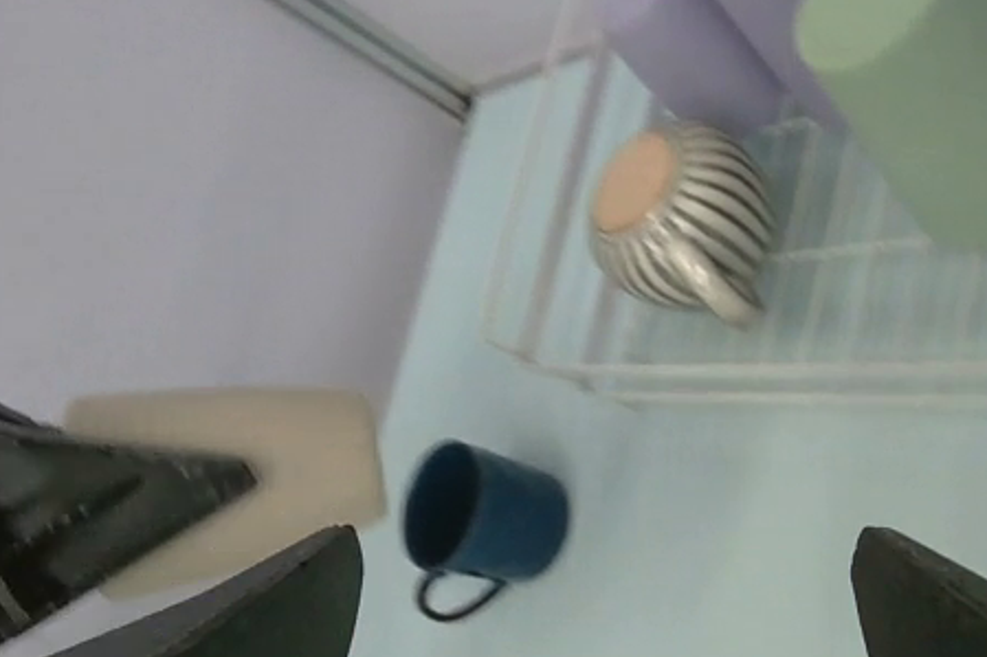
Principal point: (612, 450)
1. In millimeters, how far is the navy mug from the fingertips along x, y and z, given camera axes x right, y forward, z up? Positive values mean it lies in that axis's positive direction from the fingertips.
(-78, 395, -26)
